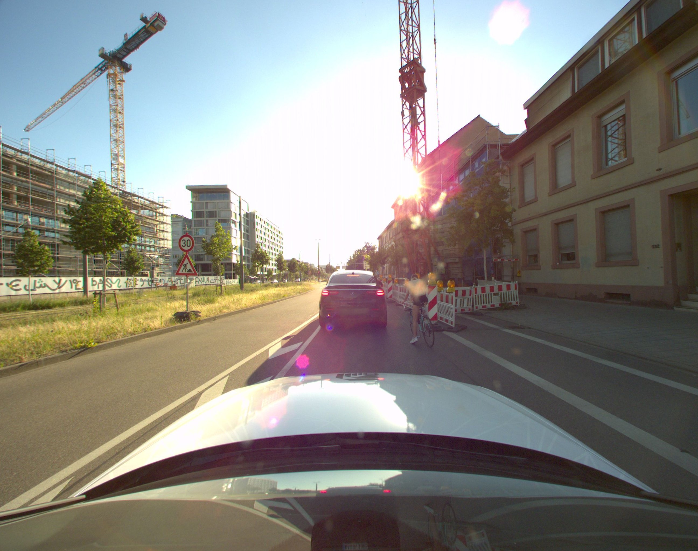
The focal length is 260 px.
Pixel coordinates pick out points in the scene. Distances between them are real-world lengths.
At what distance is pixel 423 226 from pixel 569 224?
6.55m

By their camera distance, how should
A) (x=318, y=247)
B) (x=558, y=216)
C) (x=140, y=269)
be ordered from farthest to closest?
(x=318, y=247) → (x=140, y=269) → (x=558, y=216)

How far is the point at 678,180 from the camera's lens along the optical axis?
7927 mm

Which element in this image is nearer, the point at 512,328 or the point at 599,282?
the point at 512,328

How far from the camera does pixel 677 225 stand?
27.1 ft

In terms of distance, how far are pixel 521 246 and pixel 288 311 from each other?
13.4m

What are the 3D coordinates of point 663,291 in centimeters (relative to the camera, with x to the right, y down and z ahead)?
(991, 54, 835)

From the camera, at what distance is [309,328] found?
773 centimetres

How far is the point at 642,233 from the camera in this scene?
8905mm

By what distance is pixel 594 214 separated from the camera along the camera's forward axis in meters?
10.6

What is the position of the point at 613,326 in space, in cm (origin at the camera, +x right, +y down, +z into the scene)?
(675, 135, 678)

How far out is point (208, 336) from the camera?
669cm

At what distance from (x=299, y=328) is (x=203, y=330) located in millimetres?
2773

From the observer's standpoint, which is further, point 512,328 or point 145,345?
point 512,328

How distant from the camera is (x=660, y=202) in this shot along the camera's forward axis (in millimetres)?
8393

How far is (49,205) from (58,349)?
57.2 m

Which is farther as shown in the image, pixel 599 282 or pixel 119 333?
pixel 599 282

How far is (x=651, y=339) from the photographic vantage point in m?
5.48

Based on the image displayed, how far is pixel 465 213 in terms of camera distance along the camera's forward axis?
1158 centimetres

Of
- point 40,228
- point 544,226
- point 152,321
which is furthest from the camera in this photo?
point 40,228

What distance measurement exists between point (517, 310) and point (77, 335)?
1354 centimetres

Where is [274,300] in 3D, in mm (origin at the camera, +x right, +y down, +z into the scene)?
(-4872, 1575, 16000)

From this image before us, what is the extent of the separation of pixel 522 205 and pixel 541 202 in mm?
1340
